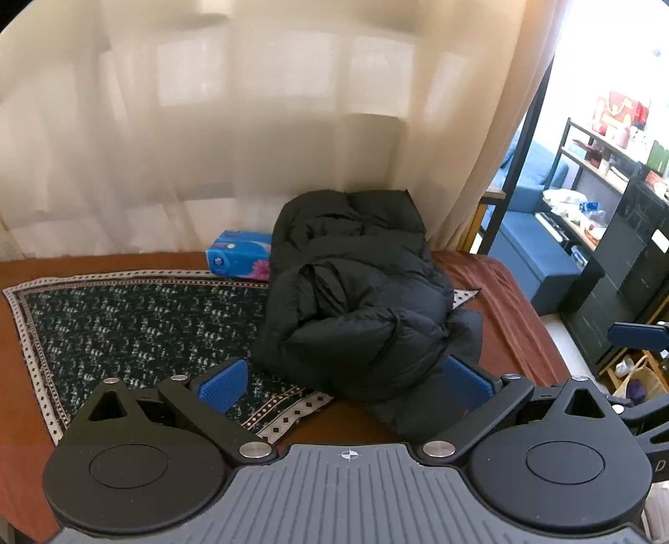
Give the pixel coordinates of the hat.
I can't find the hat in this picture.
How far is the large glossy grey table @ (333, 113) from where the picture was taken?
There isn't a large glossy grey table in this view.
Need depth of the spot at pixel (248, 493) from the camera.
The spot at pixel (248, 493) sits about 4.6 cm away.
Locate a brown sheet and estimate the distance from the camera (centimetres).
(502, 301), 66.5 cm
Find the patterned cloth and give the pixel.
(138, 322)
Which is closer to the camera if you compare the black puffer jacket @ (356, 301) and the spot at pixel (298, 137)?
The black puffer jacket @ (356, 301) is nearer.
